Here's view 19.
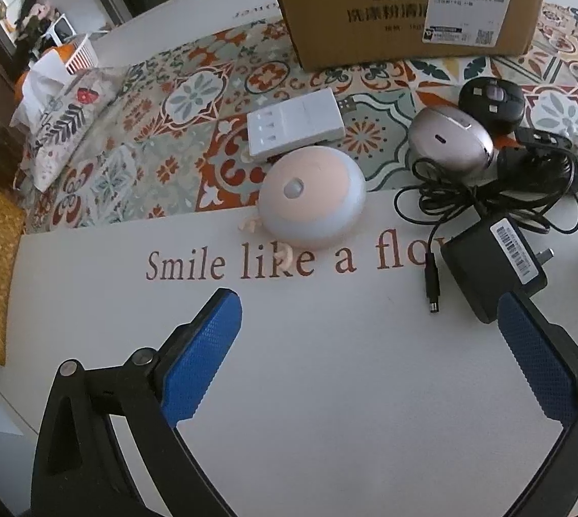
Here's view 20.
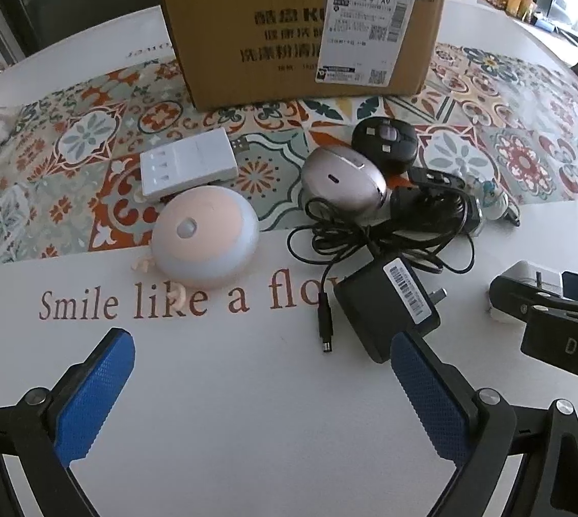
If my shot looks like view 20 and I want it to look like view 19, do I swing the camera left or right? left
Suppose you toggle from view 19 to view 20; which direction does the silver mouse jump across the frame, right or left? left
